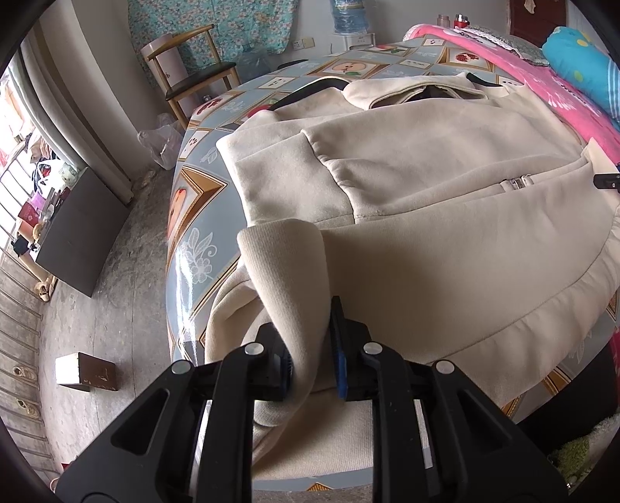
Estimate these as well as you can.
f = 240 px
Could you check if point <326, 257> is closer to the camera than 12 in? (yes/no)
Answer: yes
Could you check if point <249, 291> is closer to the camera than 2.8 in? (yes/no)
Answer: no
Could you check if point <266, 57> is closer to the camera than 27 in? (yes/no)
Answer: no
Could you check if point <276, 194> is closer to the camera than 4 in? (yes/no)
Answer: no
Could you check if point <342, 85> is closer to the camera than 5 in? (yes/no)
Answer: no
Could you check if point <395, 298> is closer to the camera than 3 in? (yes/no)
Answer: no
